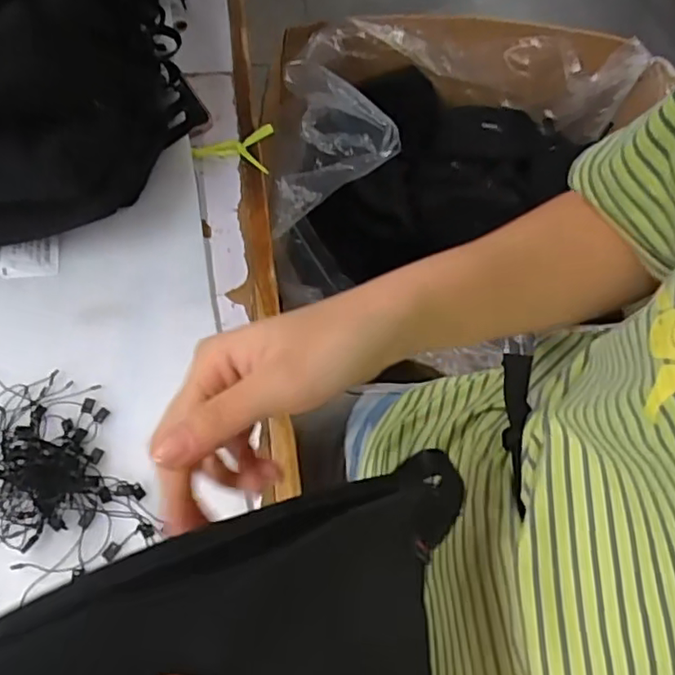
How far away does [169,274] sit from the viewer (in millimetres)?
466

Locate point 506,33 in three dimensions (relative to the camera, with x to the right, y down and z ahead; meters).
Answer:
(0.268, -0.485, 0.939)

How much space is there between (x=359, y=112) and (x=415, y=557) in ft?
1.68

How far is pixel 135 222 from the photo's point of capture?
487 mm

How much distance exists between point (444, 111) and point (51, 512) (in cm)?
89.4

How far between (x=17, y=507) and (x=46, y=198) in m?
0.21

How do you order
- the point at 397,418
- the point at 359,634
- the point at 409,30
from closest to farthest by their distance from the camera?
the point at 359,634 < the point at 397,418 < the point at 409,30

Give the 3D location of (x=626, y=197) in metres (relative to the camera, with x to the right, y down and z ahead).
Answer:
(0.152, -0.075, 0.322)

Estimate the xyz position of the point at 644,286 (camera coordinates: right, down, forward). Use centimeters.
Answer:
(18.9, -3.3, 38.2)

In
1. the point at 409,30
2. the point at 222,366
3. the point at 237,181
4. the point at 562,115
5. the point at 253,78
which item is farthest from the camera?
the point at 253,78

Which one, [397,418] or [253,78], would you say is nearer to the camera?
[397,418]

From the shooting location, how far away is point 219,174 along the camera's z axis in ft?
1.70

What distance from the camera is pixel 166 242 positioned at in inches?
18.90

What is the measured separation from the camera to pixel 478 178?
1037 millimetres

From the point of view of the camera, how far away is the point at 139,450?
39.1 centimetres

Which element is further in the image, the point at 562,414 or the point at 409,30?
the point at 409,30

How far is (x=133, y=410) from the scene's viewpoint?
0.41 m

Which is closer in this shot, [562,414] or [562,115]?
[562,414]

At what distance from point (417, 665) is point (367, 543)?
5.3 centimetres

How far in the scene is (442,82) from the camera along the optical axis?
99.8 centimetres

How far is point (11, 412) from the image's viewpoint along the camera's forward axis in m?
0.40

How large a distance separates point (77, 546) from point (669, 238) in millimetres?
377

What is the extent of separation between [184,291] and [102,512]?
6.74 inches
